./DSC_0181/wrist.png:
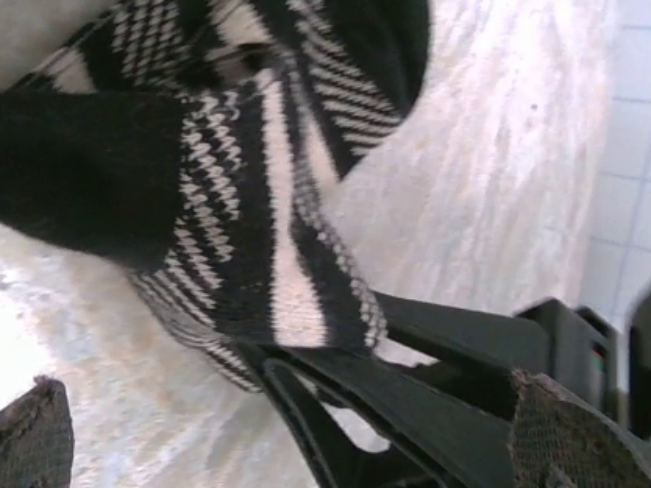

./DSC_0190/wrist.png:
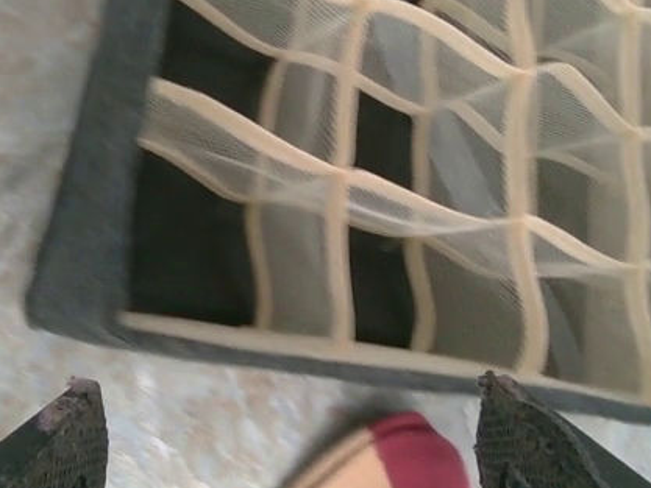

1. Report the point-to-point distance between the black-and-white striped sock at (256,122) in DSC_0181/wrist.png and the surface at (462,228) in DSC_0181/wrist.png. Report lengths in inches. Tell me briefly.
It comes to 9.2 in.
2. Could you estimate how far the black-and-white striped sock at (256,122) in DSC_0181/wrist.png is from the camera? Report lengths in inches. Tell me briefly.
I'd estimate 3.9 in.
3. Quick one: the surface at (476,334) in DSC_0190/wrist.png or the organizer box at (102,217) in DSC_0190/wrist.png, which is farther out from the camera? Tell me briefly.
The farther one is the surface at (476,334) in DSC_0190/wrist.png.
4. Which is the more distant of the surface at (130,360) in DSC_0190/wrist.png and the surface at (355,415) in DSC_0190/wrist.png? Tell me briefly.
The surface at (355,415) in DSC_0190/wrist.png lies farther out.
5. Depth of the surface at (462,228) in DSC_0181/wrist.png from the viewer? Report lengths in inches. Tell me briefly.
Approximately 12.5 in.
